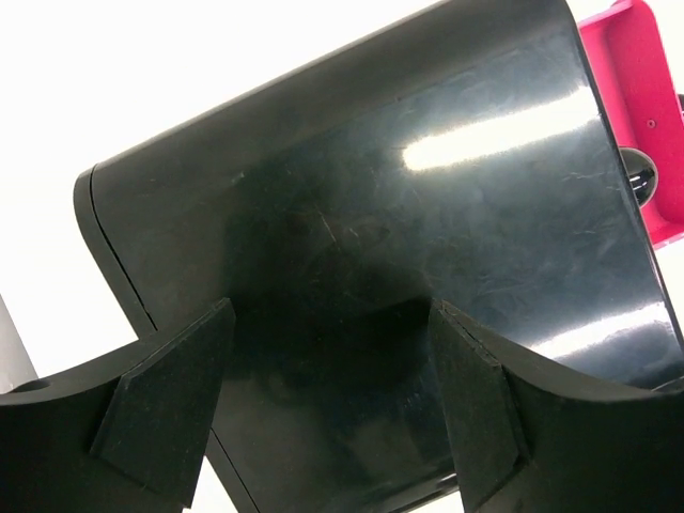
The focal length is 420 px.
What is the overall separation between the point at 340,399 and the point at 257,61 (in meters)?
0.263

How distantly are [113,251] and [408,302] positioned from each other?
0.107 metres

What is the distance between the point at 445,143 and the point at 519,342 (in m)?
0.079

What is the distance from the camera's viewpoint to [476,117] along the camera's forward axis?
0.471ft

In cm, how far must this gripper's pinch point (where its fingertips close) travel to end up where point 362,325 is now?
1.5

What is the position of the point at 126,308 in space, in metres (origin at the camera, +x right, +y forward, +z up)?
(-0.079, 0.150, -0.018)

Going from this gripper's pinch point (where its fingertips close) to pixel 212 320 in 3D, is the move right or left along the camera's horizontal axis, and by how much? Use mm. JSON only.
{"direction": "left", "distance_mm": 34}

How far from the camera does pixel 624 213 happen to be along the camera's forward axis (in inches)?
5.92

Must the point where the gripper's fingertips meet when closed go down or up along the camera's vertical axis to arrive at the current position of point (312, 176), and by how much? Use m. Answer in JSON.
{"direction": "up", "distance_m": 0.046}

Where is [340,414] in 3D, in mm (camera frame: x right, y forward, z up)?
(-2, 159, -60)

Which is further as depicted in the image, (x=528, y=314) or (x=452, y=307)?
(x=528, y=314)

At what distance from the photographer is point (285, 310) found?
152mm

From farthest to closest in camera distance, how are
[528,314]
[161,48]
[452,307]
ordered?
1. [161,48]
2. [528,314]
3. [452,307]

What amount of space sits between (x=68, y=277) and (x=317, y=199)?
0.288 m

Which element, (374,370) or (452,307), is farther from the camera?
(374,370)

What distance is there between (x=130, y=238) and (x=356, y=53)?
0.341ft

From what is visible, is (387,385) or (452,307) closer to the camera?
(452,307)

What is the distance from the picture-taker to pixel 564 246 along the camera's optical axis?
0.151 meters

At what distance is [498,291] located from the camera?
15.3 centimetres

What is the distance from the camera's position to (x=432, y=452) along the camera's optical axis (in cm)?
16.3

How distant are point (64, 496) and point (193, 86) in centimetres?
30.9

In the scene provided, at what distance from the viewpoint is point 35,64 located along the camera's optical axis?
31.2 centimetres

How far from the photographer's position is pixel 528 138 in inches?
5.72

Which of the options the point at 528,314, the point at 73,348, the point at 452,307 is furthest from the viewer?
the point at 73,348

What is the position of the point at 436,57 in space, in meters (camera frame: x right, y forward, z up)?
(0.031, 0.144, 0.069)

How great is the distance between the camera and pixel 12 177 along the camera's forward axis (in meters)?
0.323

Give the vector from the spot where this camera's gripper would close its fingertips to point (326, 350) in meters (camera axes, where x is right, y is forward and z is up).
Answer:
(0.000, 0.005, -0.016)
